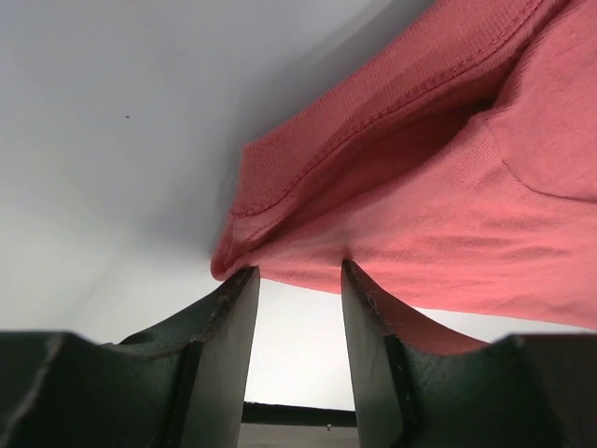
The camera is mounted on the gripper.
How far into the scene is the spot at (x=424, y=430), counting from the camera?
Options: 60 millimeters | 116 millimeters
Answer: 60 millimeters
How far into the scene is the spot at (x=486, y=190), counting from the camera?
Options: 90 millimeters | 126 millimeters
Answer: 126 millimeters
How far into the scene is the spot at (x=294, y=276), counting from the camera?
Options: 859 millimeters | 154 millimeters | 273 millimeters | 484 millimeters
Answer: 154 millimeters
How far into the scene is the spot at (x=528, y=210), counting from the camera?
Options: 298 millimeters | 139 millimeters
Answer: 139 millimeters
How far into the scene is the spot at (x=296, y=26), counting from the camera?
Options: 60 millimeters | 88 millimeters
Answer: 88 millimeters
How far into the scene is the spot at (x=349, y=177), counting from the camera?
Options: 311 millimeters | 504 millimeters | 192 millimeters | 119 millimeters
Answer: 119 millimeters
